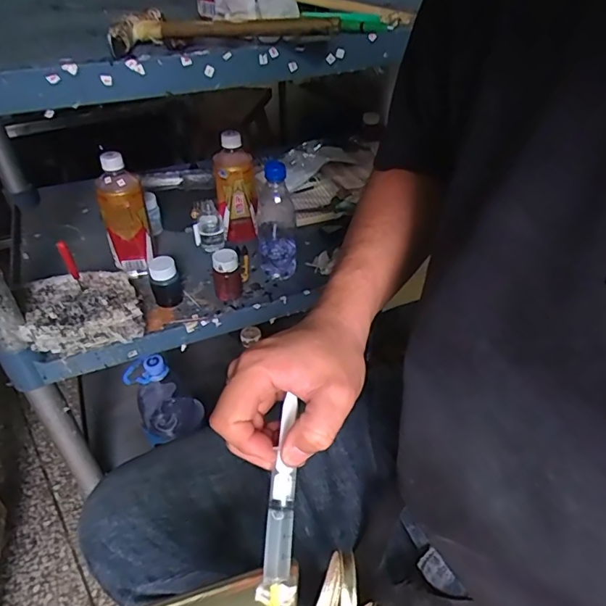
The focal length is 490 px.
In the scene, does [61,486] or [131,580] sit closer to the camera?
[131,580]

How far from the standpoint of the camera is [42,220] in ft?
2.866

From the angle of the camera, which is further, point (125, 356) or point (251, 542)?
point (125, 356)

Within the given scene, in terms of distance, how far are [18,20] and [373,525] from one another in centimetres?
63.8

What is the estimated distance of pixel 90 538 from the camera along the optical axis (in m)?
0.514

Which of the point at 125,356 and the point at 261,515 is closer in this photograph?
the point at 261,515

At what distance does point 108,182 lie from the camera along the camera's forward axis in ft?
2.266

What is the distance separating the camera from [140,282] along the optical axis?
759 millimetres

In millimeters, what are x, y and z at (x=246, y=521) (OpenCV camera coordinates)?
(-52, 204, 456)

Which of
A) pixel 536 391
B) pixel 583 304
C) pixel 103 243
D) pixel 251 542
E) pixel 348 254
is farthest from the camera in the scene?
pixel 103 243

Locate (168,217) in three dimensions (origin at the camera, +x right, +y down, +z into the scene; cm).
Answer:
(-24.4, -15.4, 88.4)

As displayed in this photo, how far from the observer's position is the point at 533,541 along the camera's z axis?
25.3cm

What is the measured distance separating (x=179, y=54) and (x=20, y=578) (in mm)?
949

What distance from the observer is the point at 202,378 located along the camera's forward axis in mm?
1123

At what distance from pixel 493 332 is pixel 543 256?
0.182 ft

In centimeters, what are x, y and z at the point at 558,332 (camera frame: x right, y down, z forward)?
(13.2, 1.5, 25.2)

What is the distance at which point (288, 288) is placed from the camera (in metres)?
0.755

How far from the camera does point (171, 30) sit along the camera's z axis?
1.690 ft

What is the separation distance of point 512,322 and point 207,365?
0.926m

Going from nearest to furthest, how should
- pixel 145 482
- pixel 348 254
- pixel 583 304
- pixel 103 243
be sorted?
pixel 583 304
pixel 348 254
pixel 145 482
pixel 103 243

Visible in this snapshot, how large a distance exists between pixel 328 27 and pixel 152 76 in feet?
0.587

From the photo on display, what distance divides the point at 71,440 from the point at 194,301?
0.282 meters

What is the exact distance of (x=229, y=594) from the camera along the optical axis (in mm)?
323
